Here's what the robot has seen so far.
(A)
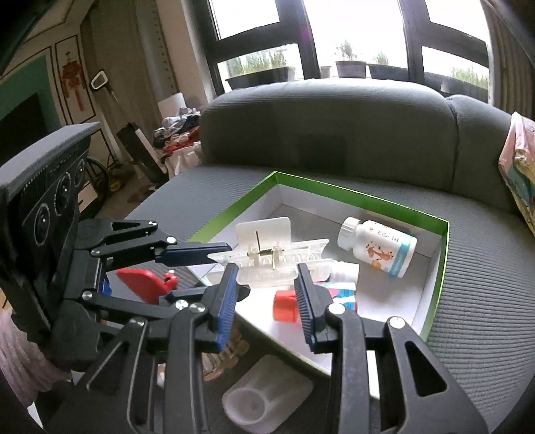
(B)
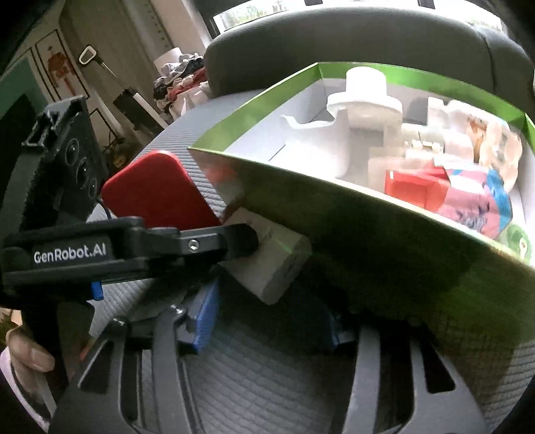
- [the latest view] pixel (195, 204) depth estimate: 14.0 centimeters
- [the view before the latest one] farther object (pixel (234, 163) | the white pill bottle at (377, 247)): pixel (234, 163)
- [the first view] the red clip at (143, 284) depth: 20.3 centimeters
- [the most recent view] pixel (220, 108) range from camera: 37.8 centimeters
